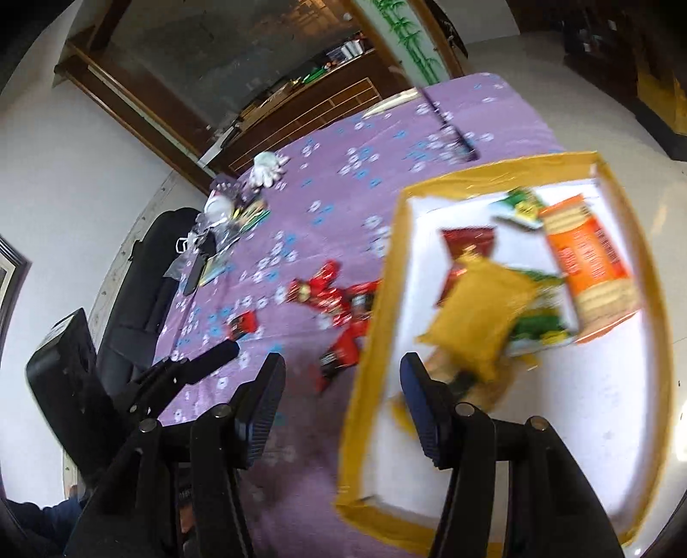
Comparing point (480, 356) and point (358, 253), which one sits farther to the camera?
point (358, 253)

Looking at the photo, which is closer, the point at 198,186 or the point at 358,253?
the point at 358,253

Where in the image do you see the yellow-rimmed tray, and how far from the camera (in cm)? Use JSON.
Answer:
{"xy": [378, 311], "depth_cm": 21.8}

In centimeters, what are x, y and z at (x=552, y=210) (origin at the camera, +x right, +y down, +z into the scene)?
(18.5, -7.0, 17.0)

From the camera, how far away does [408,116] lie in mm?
426

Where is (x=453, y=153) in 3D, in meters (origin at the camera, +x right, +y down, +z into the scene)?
(0.157, -0.193, 0.315)

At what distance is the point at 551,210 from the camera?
17.0cm

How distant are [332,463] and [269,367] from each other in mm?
165

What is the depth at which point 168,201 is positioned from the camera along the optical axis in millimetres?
1560

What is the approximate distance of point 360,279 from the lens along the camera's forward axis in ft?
0.99

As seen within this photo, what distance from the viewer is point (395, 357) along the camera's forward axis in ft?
0.74

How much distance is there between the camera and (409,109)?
0.43 meters

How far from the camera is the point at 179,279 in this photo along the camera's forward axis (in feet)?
3.77

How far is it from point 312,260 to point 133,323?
1352mm

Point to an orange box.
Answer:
[588, 266]

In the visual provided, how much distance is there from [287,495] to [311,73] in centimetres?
145.1

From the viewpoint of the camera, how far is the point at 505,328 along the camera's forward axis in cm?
14.1

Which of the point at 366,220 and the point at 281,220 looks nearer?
the point at 366,220

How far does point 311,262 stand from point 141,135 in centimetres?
180.6

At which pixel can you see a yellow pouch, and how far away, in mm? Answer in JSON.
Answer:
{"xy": [477, 318], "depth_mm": 152}
